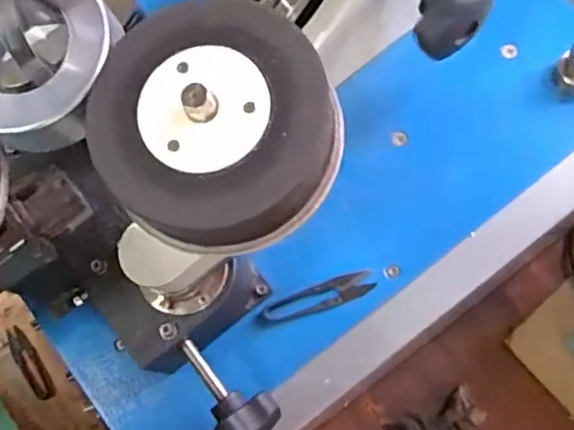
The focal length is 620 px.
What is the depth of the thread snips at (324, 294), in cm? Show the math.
Edges: (257, 321), (374, 278)
Physical size across the view ≈ 10.7 cm
Size in pixels = √((374 − 257)² + (321 − 278)²) = 125 px
Distance = focal length × physical size / size in pixels = 620 × 10.7 / 125 = 53.1 cm
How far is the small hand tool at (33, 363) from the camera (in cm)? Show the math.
Edges: (9, 328), (49, 400)
Physical size across the view ≈ 9.7 cm
Size in pixels = √((49 − 9)² + (400 − 328)²) = 82 px
Distance = focal length × physical size / size in pixels = 620 × 9.7 / 82 = 73.3 cm
